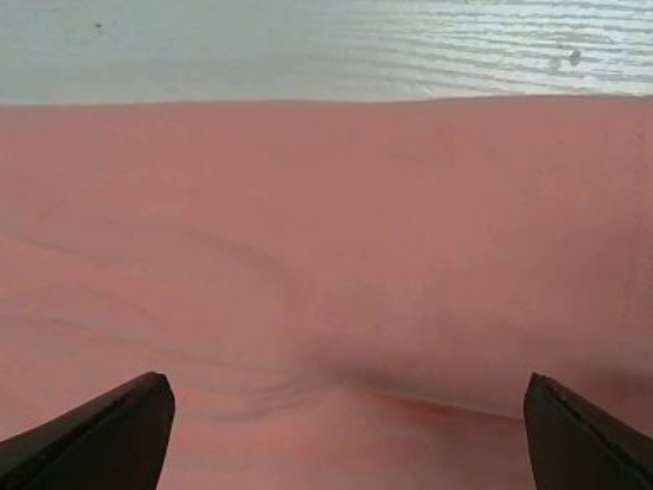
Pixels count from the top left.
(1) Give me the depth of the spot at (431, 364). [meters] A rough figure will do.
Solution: 0.23
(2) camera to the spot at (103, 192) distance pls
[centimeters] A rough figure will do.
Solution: 29
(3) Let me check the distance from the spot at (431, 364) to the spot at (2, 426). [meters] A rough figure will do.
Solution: 0.24
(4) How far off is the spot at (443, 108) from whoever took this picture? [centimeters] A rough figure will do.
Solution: 22
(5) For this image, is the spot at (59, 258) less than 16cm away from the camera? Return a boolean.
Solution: False
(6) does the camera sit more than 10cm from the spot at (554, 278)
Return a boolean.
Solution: True
